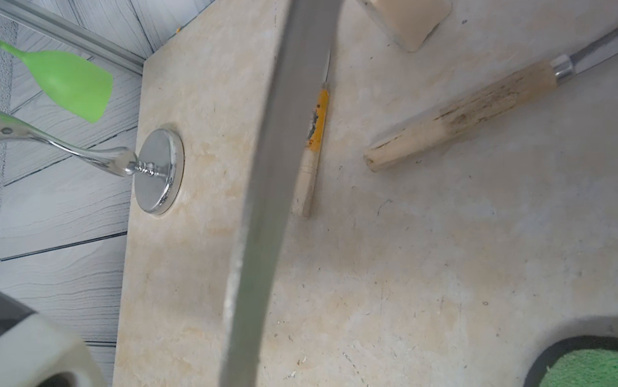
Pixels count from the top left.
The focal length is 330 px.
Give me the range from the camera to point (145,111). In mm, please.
655 mm
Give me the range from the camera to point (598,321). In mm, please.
230 mm
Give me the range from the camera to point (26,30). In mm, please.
525 mm
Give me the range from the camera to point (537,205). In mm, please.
257 mm
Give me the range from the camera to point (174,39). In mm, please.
614 mm
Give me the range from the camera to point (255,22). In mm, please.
472 mm
